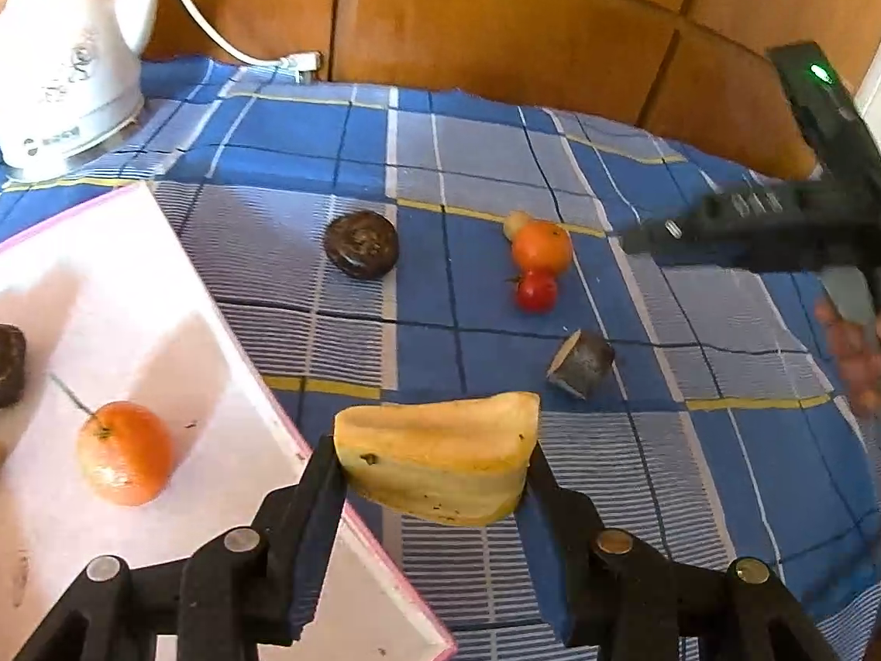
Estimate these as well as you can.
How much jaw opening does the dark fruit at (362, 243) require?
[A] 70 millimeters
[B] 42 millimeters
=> [B]
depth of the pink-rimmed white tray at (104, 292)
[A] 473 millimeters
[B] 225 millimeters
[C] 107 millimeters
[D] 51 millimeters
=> [B]
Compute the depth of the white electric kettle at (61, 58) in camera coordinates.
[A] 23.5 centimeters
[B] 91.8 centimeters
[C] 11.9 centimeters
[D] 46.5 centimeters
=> [A]
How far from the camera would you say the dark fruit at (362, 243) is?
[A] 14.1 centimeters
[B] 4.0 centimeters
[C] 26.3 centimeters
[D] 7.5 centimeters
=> [C]
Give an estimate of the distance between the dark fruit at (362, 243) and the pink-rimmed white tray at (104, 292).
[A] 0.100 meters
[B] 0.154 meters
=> [B]
